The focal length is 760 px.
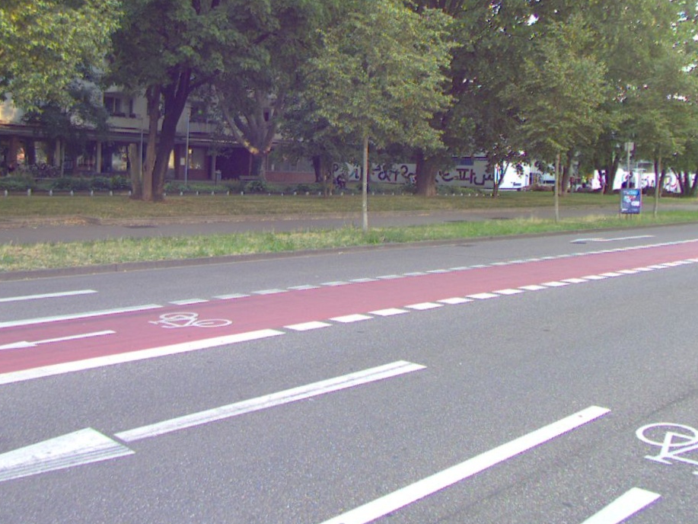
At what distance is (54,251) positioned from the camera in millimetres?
12303

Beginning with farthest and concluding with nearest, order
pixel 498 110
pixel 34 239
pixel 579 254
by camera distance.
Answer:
pixel 498 110
pixel 579 254
pixel 34 239

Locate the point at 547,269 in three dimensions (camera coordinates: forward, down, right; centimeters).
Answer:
(1365, 9, 323)

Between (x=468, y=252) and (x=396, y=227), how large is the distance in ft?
18.0

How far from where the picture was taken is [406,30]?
19.0 meters

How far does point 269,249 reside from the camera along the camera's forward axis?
14797mm

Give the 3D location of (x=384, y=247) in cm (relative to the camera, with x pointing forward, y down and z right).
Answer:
(1720, -32, 74)

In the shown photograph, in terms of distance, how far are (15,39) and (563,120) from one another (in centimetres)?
2037

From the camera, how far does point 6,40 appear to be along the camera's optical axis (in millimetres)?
10151

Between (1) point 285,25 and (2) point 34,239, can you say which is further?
(1) point 285,25

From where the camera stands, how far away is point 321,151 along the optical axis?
27.8m

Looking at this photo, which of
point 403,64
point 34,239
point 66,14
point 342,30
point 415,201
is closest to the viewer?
point 66,14

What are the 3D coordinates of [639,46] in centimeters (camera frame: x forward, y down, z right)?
(4461, -1156, 1568)

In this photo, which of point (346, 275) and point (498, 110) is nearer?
point (346, 275)

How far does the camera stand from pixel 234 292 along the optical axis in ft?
32.1

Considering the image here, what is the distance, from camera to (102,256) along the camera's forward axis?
40.7 ft

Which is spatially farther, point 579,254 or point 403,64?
point 403,64

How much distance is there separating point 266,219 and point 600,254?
8.89m

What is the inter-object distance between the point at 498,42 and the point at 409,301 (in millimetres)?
21559

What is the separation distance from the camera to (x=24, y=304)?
8.40 m

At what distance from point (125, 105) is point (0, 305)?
184 ft

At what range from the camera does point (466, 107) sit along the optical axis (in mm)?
29142

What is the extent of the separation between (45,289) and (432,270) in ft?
21.0
